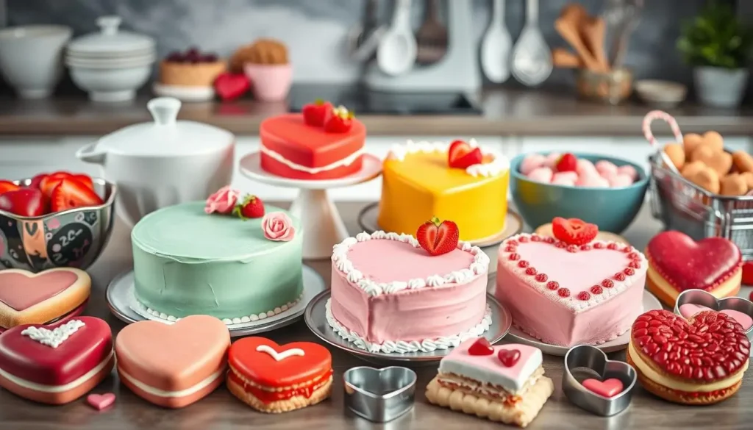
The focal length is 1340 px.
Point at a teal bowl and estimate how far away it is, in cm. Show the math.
Pixel: (577, 197)
Opposite edges: (511, 192), (642, 201)
Size in pixels = √((642 − 511)² + (201 − 192)²) = 131 px
True size ≈ 18.3 cm
Distance = focal length × true size / size in pixels = 1340 × 18.3 / 131 = 187.2 cm
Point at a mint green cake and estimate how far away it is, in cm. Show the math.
Pixel: (214, 265)
Opposite edges: (134, 254), (300, 276)
Size in pixels = √((300 − 134)² + (276 − 254)²) = 167 px
True size ≈ 19.9 cm
Distance = focal length × true size / size in pixels = 1340 × 19.9 / 167 = 159.7 cm
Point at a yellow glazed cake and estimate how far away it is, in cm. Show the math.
Pixel: (445, 187)
Opposite edges: (382, 186), (507, 190)
Size in pixels = √((507 − 382)² + (190 − 186)²) = 125 px
True size ≈ 17.0 cm
Distance = focal length × true size / size in pixels = 1340 × 17.0 / 125 = 182.2 cm
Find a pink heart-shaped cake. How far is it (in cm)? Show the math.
Pixel: (571, 288)
Opposite edges: (497, 278), (641, 298)
Size in pixels = √((641 − 497)² + (298 − 278)²) = 145 px
True size ≈ 17.3 cm
Distance = focal length × true size / size in pixels = 1340 × 17.3 / 145 = 159.9 cm
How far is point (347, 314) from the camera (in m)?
1.549
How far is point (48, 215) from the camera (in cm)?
164.4
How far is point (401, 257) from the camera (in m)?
1.585
